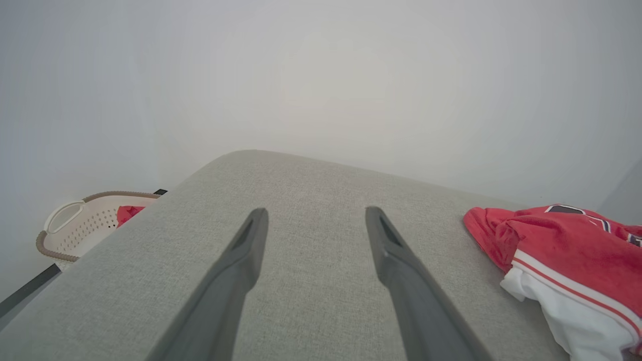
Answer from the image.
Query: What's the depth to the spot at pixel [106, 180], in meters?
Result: roughly 0.700 m
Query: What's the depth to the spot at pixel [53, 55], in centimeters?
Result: roughly 50.3 cm
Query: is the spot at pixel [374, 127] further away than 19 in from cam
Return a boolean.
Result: true
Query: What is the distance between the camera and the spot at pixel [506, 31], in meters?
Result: roughly 0.490 m
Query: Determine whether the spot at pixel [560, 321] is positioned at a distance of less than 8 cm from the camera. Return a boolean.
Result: false
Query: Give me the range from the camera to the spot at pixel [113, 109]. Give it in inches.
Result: roughly 26.9 in
